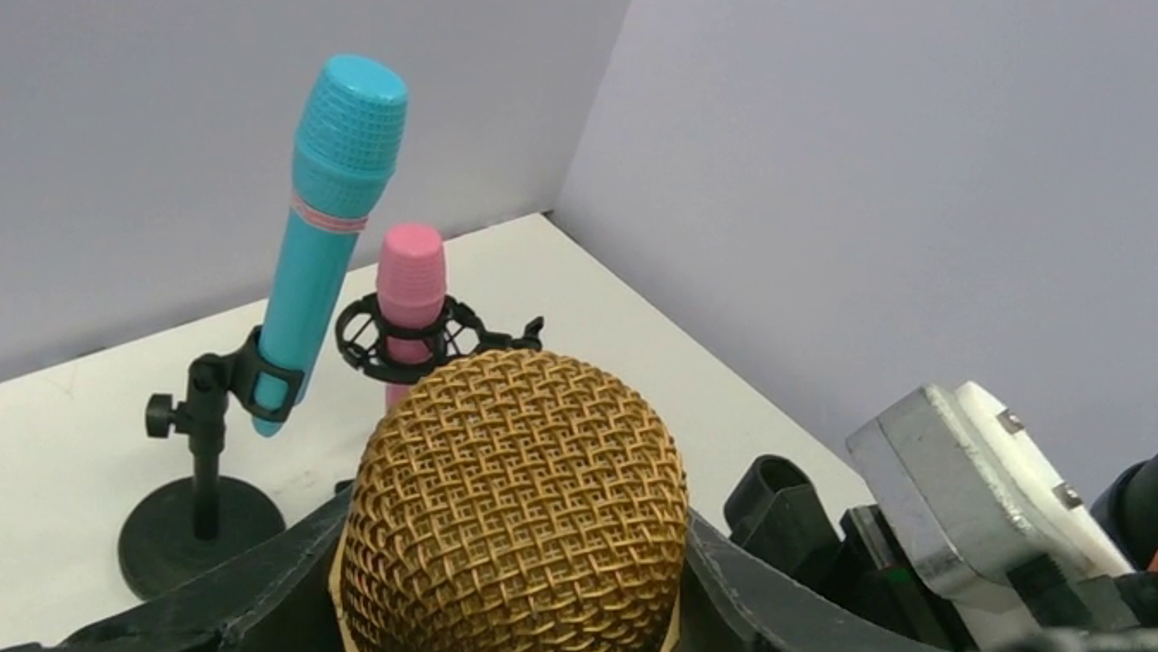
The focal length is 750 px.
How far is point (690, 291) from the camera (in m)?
0.963
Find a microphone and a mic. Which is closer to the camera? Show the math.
Microphone: pixel (410, 265), depth ≈ 45.8 cm
Mic: pixel (505, 566), depth ≈ 9.6 cm
Depths: 9.6 < 45.8
Closer: mic
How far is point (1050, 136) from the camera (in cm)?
65.5
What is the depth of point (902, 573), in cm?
19.8
